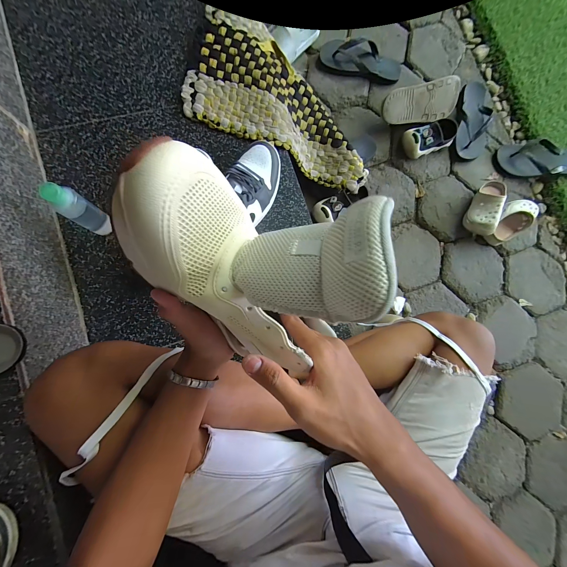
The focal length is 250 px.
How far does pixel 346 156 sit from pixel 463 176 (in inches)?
17.29

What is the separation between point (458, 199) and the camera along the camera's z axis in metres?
0.783

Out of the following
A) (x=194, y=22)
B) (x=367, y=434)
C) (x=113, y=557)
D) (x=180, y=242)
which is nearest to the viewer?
(x=180, y=242)

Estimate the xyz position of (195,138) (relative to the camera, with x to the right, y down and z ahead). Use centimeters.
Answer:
(-19.6, -32.5, 56.0)

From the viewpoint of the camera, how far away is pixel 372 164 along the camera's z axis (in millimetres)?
788

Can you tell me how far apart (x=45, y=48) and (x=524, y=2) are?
147.1 cm

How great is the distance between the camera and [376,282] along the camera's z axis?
0.124 metres

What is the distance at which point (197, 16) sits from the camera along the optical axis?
59.6cm

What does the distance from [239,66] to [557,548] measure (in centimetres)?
149.5

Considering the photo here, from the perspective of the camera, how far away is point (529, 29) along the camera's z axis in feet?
2.793

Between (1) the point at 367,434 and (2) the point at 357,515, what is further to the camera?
(2) the point at 357,515

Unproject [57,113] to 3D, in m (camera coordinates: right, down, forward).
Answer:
(-0.483, -0.363, 0.535)

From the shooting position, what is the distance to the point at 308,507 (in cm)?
34.8

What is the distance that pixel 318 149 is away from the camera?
683 millimetres

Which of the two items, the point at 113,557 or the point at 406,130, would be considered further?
the point at 406,130

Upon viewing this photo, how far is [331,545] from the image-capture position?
0.307 m

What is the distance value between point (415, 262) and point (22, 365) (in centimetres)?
85.7

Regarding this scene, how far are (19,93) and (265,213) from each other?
0.570 meters

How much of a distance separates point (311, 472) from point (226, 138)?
0.664 meters

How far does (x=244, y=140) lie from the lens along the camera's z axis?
570 mm

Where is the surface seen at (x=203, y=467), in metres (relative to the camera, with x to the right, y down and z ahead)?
(-0.102, 0.232, 0.317)

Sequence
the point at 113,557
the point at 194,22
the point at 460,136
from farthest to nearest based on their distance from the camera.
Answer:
the point at 460,136
the point at 194,22
the point at 113,557

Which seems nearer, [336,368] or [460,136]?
[336,368]
